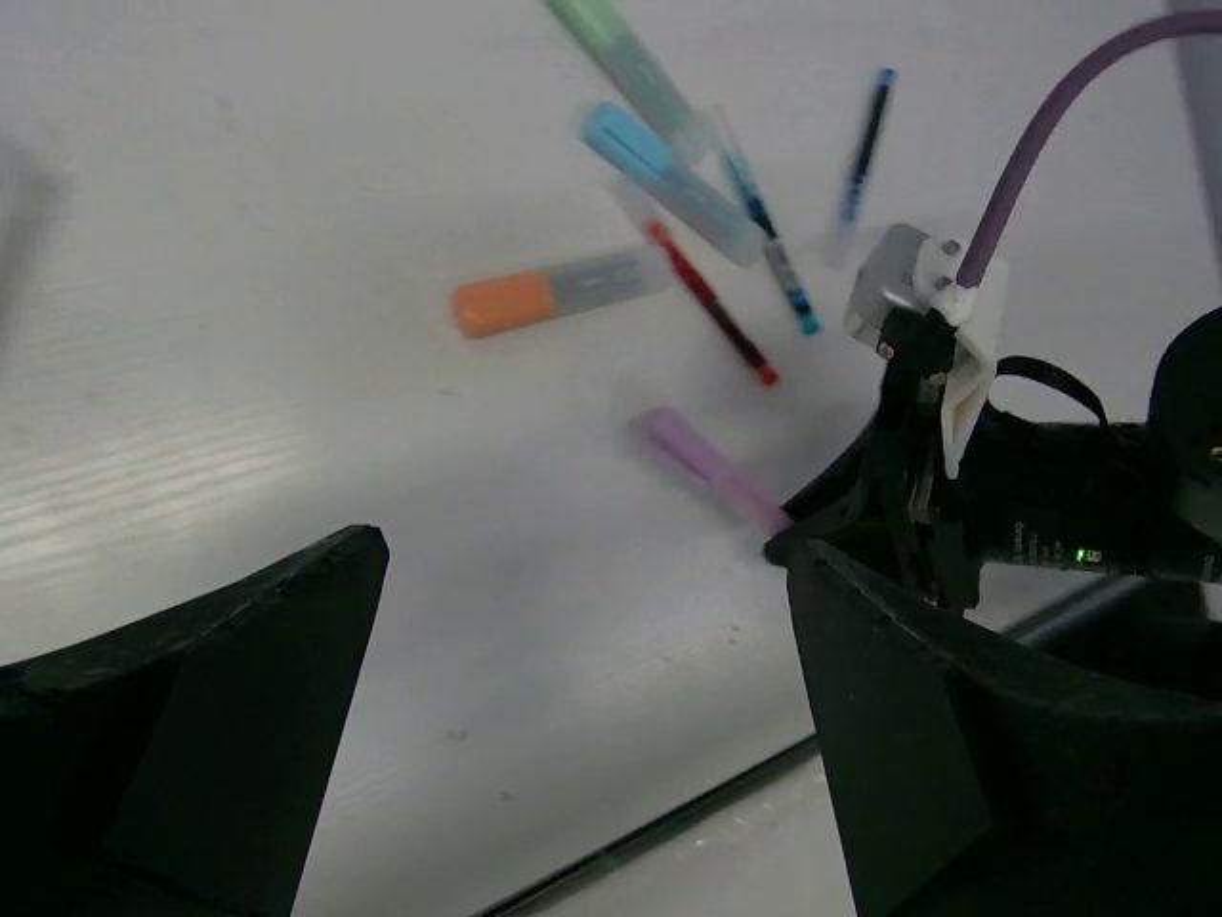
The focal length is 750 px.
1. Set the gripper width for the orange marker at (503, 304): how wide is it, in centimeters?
2.5 centimeters
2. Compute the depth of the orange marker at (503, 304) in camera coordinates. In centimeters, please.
It's roughly 35.2 centimeters from the lens.
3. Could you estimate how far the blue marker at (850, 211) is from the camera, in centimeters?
Close to 46.1 centimeters.
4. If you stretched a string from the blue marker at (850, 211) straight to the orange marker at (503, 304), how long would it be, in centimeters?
They're about 24.1 centimeters apart.
